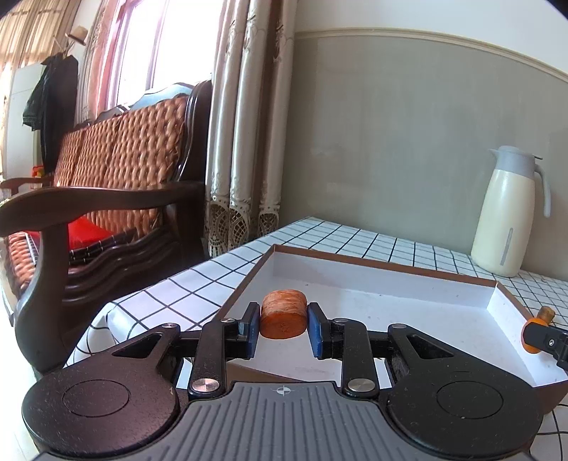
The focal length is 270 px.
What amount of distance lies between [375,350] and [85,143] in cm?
156.8

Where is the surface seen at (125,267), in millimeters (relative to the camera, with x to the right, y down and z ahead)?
(-394, 56, 573)

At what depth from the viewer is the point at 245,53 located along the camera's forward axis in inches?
20.78

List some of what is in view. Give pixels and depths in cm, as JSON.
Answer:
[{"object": "stubby carrot chunk", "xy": [284, 314], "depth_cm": 12.6}]

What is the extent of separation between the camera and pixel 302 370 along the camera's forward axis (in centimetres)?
19.5

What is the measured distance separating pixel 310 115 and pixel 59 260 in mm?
694

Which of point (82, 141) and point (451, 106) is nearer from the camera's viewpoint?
point (451, 106)

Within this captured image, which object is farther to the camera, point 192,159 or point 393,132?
point 192,159

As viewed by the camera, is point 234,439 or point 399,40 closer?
point 234,439

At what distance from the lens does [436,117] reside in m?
0.500

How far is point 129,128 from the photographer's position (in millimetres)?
816

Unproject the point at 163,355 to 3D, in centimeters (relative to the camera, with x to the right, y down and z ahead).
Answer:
(-3.8, 3.5, 7.2)

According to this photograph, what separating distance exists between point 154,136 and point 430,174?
800 mm

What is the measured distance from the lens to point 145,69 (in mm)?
1046

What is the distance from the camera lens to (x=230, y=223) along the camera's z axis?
0.660 metres

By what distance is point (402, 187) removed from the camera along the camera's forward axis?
584 mm

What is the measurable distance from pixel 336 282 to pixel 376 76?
542 millimetres

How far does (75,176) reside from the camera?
1.064 meters
